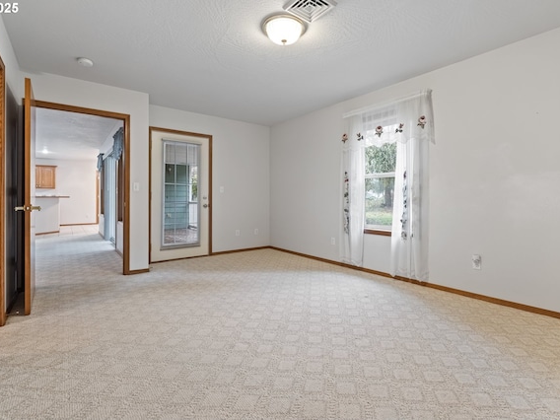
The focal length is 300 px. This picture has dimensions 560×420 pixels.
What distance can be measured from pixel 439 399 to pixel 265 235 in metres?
4.85

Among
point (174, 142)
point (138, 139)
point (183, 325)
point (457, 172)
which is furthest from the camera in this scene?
point (174, 142)

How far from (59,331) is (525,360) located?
3282mm

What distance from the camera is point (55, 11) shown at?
2461 mm

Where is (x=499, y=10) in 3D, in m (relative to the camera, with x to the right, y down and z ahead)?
(1.71, -1.56, 2.32)

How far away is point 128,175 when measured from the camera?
418cm

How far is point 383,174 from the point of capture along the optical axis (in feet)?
13.6

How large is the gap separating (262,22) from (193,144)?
3.12 meters

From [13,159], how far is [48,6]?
168cm

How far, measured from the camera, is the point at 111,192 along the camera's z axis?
7.16 m

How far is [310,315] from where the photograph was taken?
2.68 meters

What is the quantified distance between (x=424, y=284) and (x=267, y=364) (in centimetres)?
243

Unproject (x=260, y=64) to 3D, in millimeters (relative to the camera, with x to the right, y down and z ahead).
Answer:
(-207, -1593, 3336)

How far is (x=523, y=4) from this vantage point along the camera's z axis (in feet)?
7.38

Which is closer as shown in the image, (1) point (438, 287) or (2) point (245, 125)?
(1) point (438, 287)

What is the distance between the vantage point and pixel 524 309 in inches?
109

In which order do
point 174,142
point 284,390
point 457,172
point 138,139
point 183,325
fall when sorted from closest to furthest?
point 284,390 → point 183,325 → point 457,172 → point 138,139 → point 174,142

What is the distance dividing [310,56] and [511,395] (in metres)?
3.12

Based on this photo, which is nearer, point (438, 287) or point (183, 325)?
point (183, 325)

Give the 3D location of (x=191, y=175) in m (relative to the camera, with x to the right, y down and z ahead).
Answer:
(-1.53, -0.61, 5.35)

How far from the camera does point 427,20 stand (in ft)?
8.08

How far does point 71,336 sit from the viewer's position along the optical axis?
7.52ft

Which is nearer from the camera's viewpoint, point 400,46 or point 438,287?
point 400,46
